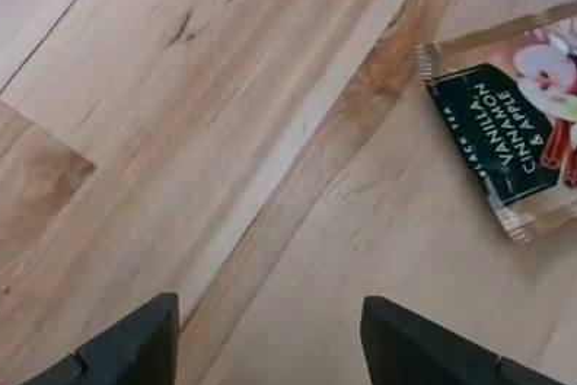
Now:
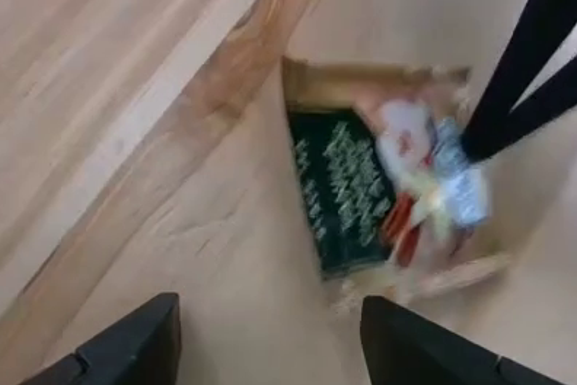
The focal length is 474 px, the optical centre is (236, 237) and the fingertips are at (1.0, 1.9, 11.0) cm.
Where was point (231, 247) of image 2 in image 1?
[403, 199]
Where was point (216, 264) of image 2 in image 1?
[391, 214]
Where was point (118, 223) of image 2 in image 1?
[307, 187]
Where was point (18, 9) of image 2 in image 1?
[223, 38]
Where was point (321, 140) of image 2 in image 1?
[465, 98]
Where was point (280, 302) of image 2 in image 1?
[452, 238]
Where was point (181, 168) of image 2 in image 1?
[354, 141]
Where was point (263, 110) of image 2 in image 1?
[416, 87]
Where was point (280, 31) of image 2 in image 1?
[428, 22]
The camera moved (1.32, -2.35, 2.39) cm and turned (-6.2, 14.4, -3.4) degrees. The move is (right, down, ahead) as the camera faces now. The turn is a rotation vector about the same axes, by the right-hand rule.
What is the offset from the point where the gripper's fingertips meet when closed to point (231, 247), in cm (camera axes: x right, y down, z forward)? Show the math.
Same point in image 1: (403, 199)
Lens distortion: small
With the camera's turn undone = (403, 199) rotated by (6.2, -14.4, 3.4) degrees = (282, 156)
Parallax in y = 156 − 247 = -91 px
Pixels from centre = 156 − 237 = -81 px
Depth = (focal length × move down − pixels from centre × move ahead) / parallax = (474 × (-2.35) − (-81) × 2.39) / (-91) = (-1113.9 − (-193.59)) / (-91) = -920.31 / (-91) = 10.1 cm
Right of the camera = (x − centre x) × depth / focal length = (231 − 236) × 10.1 / 474 = -0.1 cm
Down from the camera = (y − centre y) × depth / focal length = (247 − 237) × 10.1 / 474 = 0.2 cm
From the fingertips = (right, down, depth) − fingertips = (-0.1, 0.2, 10.1) − (1.0, 1.9, 11.0) = (-1.1, -1.7, -0.9) cm
Between the fingers? no
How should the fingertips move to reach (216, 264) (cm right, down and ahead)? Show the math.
Same point in image 1: (391, 214)
Lens distortion: small
With the camera's turn undone = (391, 214) rotated by (6.2, -14.4, 3.4) degrees = (270, 170)
Parallax in y = 170 − 264 = -94 px
Pixels from centre = 170 − 237 = -67 px
Depth = (focal length × move down − pixels from centre × move ahead) / parallax = (474 × (-2.35) − (-67) × 2.39) / (-94) = (-1113.9 − (-160.13)) / (-94) = -953.77 / (-94) = 10.1 cm
Right of the camera = (x − centre x) × depth / focal length = (216 − 236) × 10.1 / 474 = -0.4 cm
Down from the camera = (y − centre y) × depth / focal length = (264 − 237) × 10.1 / 474 = 0.6 cm
From the fingertips = (right, down, depth) − fingertips = (-0.4, 0.6, 10.1) − (1.0, 1.9, 11.0) = (-1.4, -1.3, -0.9) cm
Between the fingers? maybe
